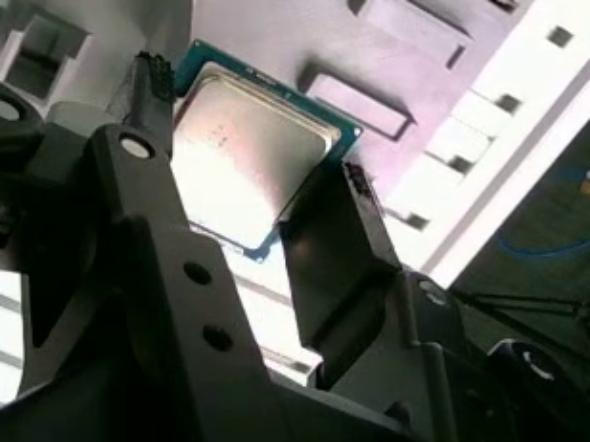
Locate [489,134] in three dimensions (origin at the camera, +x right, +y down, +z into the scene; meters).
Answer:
(0.100, -0.045, 0.413)

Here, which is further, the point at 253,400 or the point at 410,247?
the point at 410,247

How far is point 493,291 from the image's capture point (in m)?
1.541

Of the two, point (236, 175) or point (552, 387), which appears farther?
point (236, 175)

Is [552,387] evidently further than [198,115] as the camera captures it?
No

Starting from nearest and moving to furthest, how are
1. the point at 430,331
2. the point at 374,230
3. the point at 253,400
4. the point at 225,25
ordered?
the point at 253,400, the point at 430,331, the point at 374,230, the point at 225,25

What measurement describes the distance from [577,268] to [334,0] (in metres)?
1.294

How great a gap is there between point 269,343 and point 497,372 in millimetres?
353

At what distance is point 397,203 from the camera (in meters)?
0.428

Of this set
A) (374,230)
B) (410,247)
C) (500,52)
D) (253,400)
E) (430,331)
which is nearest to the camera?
(253,400)

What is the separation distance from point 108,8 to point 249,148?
229 mm

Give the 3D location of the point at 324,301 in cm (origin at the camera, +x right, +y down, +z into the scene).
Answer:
(0.5, 1.5, 14.3)

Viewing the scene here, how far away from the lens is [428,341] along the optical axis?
0.111 metres

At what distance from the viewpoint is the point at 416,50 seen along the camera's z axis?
0.374 meters

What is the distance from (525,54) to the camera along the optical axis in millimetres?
392

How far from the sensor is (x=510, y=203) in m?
0.435

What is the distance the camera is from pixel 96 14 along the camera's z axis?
34.6cm

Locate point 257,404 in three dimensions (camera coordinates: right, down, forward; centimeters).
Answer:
(-0.4, 1.8, 7.6)

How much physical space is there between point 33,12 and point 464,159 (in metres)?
0.235

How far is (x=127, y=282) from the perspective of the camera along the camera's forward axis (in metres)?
0.087

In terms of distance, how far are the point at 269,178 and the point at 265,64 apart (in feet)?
0.742

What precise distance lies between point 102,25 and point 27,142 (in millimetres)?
267

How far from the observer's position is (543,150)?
420 mm
